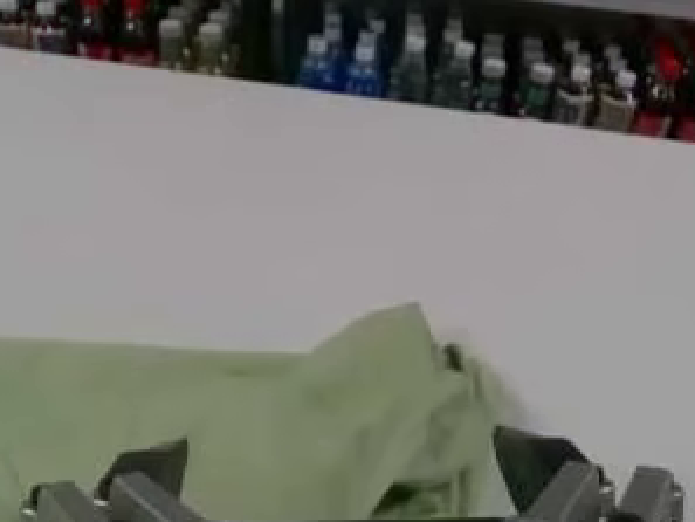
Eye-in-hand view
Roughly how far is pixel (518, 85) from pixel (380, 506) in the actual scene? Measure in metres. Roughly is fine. 1.15 m
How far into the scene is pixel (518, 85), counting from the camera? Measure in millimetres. 1338 mm
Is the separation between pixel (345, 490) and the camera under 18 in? yes
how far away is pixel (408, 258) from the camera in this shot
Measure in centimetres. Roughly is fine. 44 cm
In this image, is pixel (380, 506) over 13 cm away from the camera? yes
